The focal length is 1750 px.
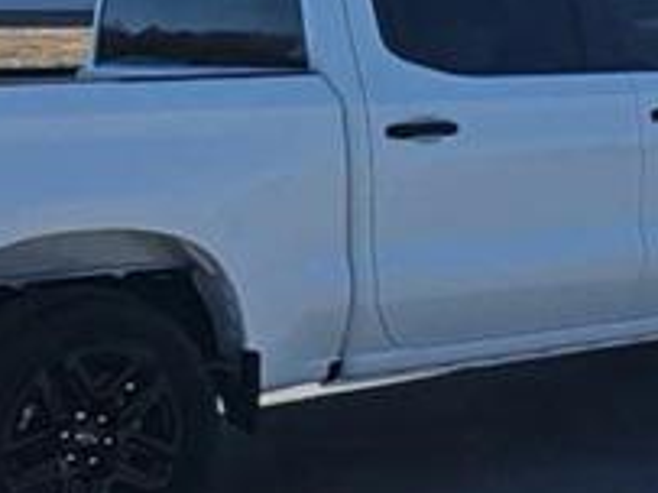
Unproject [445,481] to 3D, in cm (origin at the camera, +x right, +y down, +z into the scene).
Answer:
(40, 80, 598)

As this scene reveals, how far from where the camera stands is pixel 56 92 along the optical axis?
187 inches

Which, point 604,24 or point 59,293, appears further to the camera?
point 604,24

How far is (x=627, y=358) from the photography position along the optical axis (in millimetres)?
7774

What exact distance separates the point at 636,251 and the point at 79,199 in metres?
2.11

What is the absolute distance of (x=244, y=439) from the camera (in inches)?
260

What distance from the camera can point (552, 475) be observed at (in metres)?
6.03

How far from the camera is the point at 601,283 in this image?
5899 millimetres

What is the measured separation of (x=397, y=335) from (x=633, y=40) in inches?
55.6

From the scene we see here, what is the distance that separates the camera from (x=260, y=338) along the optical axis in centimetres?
523

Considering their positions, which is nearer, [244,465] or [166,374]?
[166,374]

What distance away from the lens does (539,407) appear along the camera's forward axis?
698 centimetres

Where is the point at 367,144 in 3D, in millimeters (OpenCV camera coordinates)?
(118, -310, 5314)

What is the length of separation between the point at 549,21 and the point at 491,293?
3.20ft

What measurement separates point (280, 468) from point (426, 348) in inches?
35.6

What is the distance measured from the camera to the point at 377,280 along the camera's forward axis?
5406 millimetres

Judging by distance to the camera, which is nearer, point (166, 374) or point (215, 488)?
point (166, 374)

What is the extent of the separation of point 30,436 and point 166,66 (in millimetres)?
1829

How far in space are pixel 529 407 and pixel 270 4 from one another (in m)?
2.17

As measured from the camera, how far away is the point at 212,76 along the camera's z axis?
16.9 feet

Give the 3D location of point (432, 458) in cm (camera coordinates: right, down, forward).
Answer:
(37, 76, 628)
